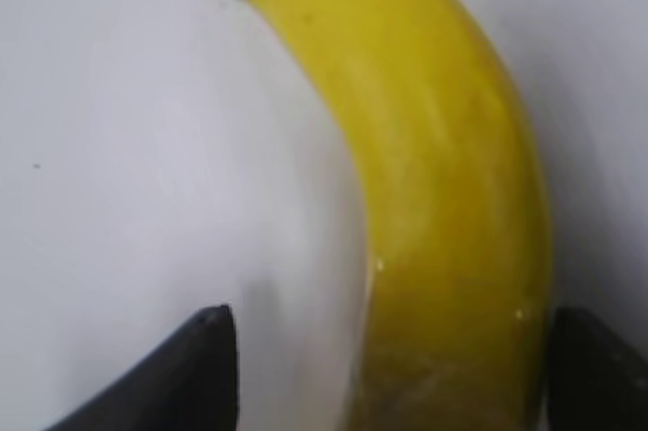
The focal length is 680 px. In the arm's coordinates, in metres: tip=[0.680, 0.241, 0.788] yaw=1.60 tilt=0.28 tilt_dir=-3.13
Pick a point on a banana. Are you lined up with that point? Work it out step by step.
Banana: at (437, 265)
Spot straight below the gripper: (392, 361)
Error right in the image ≈ 0.007 m
Error up in the image ≈ 0.020 m
Image right, in the arm's axes = (cos(yaw), sin(yaw)) = (cos(1.60), sin(1.60)) = (-0.029, 1.000)
Image up, in the arm's axes = (-sin(yaw), cos(yaw)) = (-1.000, -0.029)
Move = error right × image right + error up × image up = 0.007 × (-0.029, 1.000) + 0.020 × (-1.000, -0.029) = (-0.020, 0.006) m
New position = tip + move = (0.680, 0.241) + (-0.020, 0.006) = (0.660, 0.247) m
Length of the move = √((-0.020)² + 0.006²) = 0.021 m
Lined up (within 0.02 m)? 0.021 ≥ 0.02, so no
